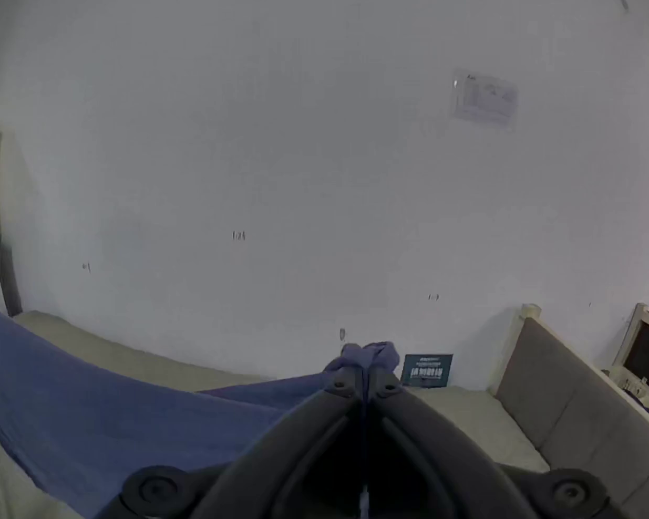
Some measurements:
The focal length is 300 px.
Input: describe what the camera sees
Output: A dark two-jawed gripper is holding up a piece of blue-purple cloth over a pale bed, with a grey padded panel to the right and a plain whitish wall behind.
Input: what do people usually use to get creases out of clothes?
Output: an iron or a steamer
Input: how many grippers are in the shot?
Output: There is one gripper, at the bottom of the frame.
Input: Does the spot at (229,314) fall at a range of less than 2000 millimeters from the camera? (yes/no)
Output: yes
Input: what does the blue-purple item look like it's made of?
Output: It looks like soft fabric.
